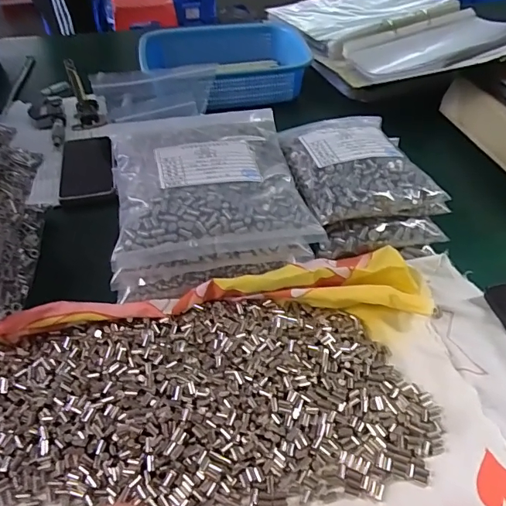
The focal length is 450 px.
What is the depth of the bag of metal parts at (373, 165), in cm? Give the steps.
Edge pixels: (278, 133), (449, 210)
True size ≈ 20.9 cm
Size in pixels = sqrt((449 - 278)^2 + (210 - 133)^2) = 188 px
Distance from the camera = focal length * true size / size in pixels = 450 * 20.9 / 188 = 50.0 cm
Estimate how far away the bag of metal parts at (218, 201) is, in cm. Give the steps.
Edge pixels: (111, 260), (324, 230)
True size ≈ 22.9 cm
Size in pixels = sqrt((324 - 111)^2 + (260 - 230)^2) = 215 px
Distance from the camera = focal length * true size / size in pixels = 450 * 22.9 / 215 = 47.9 cm
